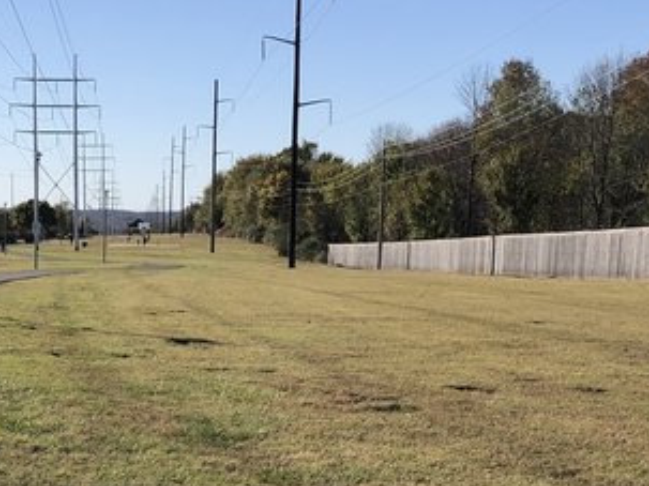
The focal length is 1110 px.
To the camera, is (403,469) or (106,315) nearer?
(403,469)

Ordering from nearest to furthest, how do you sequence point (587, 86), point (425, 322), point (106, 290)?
point (425, 322) < point (106, 290) < point (587, 86)

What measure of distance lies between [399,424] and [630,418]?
176cm

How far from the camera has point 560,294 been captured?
2741cm

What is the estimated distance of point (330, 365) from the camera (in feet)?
38.8

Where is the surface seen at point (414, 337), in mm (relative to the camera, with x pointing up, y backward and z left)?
(-1241, -14952, -1160)

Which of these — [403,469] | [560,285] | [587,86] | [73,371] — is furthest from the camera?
[587,86]

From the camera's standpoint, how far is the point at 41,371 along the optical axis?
35.3ft

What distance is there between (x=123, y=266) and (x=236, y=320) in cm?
3812

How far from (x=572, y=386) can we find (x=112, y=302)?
13671 mm

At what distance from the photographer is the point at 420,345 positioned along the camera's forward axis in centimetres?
1383

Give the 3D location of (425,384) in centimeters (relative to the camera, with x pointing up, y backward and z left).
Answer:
(-129, -1039, -90)

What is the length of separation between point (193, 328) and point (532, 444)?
9.11m

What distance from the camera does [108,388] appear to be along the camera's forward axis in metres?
9.77

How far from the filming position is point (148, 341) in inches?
556

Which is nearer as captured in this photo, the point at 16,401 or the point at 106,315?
the point at 16,401

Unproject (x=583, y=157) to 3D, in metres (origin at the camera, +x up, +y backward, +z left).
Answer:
(5.14, -68.83, -15.31)

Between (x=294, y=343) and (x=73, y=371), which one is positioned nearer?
(x=73, y=371)

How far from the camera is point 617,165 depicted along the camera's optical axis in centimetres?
6922

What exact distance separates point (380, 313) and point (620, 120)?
175ft

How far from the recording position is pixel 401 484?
21.0ft

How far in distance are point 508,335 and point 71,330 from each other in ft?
19.7

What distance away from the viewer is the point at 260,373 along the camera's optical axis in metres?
11.1
